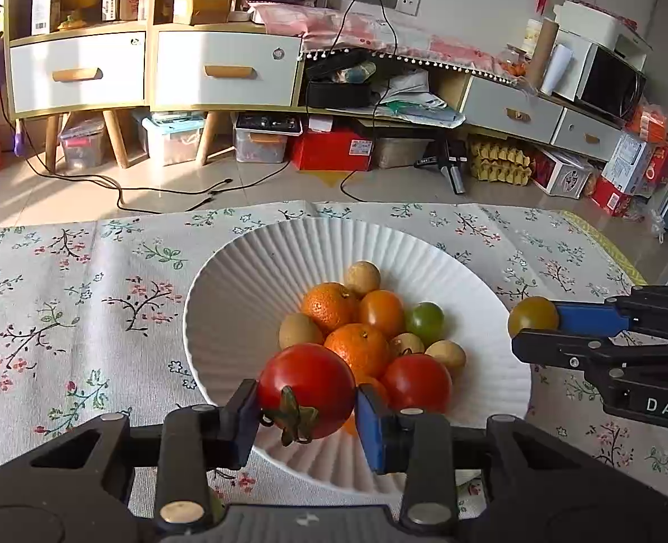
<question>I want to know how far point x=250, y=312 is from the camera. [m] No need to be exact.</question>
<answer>0.25 meters</answer>
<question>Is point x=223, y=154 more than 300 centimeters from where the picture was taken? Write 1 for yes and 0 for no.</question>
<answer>0</answer>
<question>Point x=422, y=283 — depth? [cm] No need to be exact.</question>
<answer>30 centimeters</answer>
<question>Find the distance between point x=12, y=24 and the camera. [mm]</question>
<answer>643 millimeters</answer>
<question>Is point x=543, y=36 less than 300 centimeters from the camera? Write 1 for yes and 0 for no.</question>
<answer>1</answer>
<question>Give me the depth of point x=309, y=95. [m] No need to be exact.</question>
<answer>1.04 meters</answer>
